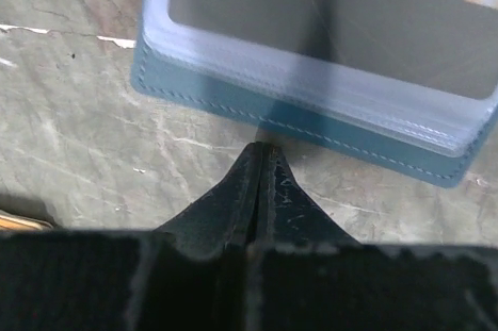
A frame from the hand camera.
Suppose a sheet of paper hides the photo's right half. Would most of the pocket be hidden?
yes
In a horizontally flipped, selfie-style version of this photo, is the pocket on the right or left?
left
